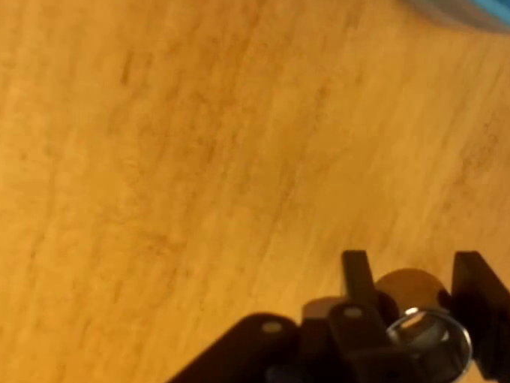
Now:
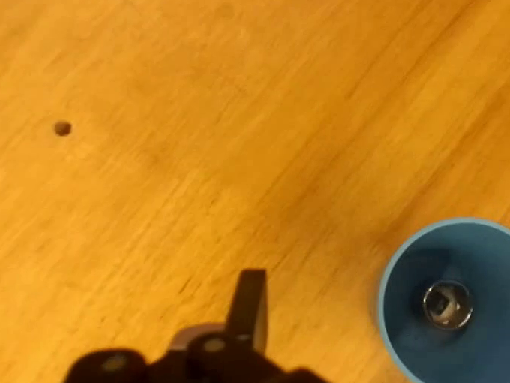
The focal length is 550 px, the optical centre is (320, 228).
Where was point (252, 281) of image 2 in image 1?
on the gripper
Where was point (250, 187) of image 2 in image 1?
out of view
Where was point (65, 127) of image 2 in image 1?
out of view
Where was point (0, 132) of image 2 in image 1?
out of view
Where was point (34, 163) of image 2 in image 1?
out of view
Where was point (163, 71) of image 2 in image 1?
out of view
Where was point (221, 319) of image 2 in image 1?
[200, 110]
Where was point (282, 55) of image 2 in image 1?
out of view
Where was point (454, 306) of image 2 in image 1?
moved
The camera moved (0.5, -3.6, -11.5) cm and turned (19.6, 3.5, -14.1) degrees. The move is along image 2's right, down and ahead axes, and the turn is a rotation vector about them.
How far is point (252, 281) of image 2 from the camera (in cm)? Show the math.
Same point in image 1: it moves with the camera, so can't triangulate
Depth by eye ≈ 14.4 cm
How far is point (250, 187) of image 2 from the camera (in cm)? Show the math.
Same point in image 1: out of view, so can't triangulate
Depth by eye ≈ 31.1 cm
